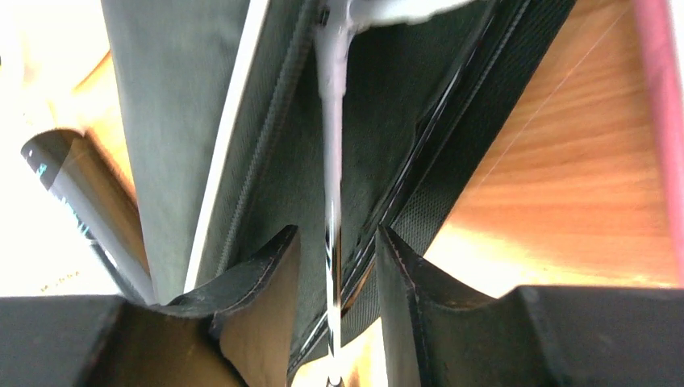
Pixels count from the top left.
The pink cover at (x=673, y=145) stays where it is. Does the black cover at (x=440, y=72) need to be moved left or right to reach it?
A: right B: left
A

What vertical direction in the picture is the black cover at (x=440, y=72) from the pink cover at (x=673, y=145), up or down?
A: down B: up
B

